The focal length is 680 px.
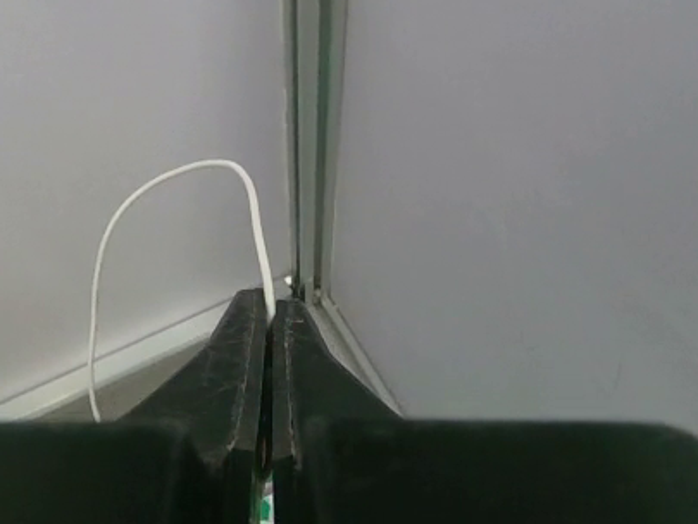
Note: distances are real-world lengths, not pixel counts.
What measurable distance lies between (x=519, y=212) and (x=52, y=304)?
379 mm

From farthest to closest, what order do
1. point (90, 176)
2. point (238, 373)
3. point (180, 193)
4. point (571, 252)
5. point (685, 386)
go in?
point (180, 193), point (90, 176), point (571, 252), point (685, 386), point (238, 373)

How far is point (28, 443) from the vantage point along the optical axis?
1.29 inches

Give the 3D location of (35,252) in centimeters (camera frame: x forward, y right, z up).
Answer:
(47.2, -22.9, 0.7)

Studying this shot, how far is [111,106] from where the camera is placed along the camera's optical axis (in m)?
0.410

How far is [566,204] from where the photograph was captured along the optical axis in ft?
1.001

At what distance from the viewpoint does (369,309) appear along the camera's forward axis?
1.966 ft

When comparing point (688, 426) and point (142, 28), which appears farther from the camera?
point (142, 28)

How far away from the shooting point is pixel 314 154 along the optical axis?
51.3 centimetres

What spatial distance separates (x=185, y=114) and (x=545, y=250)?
0.829 feet

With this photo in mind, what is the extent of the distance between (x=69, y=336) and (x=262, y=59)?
0.995 ft

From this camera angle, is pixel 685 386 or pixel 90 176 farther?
pixel 90 176

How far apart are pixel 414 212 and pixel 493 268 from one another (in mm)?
77

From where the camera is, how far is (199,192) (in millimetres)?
517

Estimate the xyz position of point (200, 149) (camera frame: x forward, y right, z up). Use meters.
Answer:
(0.480, -0.108, 0.082)

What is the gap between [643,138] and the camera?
9.88 inches

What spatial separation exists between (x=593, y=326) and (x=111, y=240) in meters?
0.350

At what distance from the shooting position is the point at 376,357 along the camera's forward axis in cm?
63.8

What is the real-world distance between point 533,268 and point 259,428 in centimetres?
28.6

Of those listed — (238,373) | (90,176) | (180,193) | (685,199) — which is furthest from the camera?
(180,193)

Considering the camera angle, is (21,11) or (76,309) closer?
(21,11)

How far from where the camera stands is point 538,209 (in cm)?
32.4

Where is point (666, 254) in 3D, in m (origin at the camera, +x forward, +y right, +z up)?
(0.266, 0.119, 0.003)
